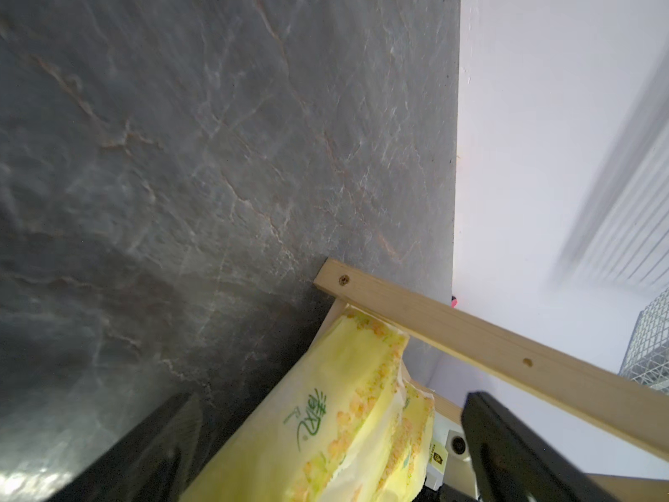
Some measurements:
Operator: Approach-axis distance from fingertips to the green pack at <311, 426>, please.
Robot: Estimated 1.0 centimetres.
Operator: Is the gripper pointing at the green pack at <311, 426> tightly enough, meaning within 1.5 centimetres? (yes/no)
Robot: No
